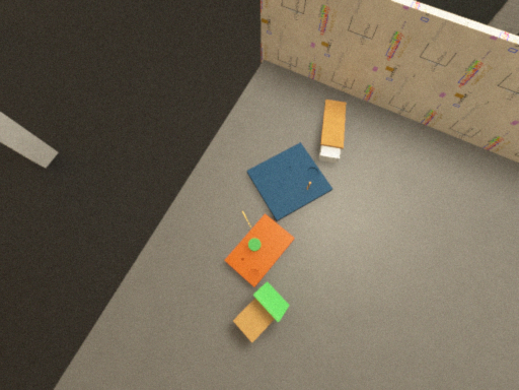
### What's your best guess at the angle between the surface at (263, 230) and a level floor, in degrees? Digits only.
0

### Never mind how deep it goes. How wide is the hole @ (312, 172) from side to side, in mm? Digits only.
33

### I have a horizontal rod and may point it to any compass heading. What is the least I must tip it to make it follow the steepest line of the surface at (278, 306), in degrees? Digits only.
65

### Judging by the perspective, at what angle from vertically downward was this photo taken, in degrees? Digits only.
19

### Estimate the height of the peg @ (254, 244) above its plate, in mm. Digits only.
14

